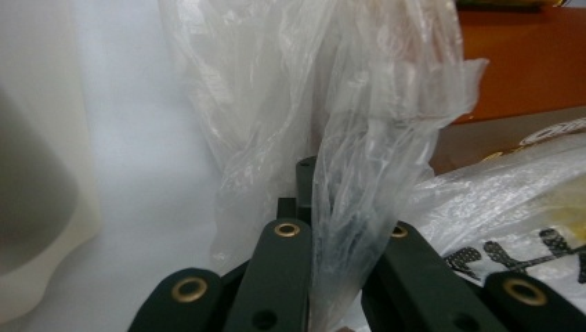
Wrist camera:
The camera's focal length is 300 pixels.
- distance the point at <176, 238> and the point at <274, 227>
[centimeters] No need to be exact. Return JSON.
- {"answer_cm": 9}
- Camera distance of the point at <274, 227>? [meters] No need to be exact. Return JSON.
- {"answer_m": 0.07}
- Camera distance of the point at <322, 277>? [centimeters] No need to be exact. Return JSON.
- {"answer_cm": 7}
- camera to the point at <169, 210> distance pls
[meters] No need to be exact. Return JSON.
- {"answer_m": 0.15}
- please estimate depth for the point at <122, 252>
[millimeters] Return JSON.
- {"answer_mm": 138}
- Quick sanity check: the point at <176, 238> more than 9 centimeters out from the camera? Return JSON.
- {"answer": true}
